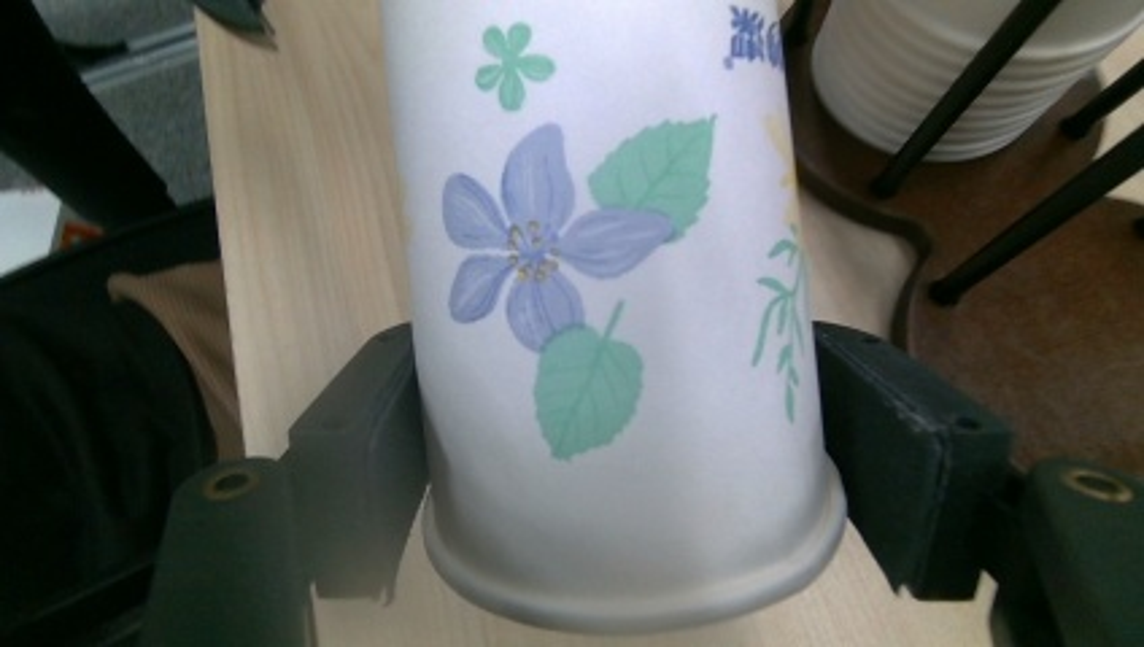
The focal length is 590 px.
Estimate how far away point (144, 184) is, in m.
0.42
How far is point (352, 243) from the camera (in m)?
0.20
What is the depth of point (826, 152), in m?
0.19
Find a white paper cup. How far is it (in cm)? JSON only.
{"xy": [638, 510], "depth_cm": 5.8}
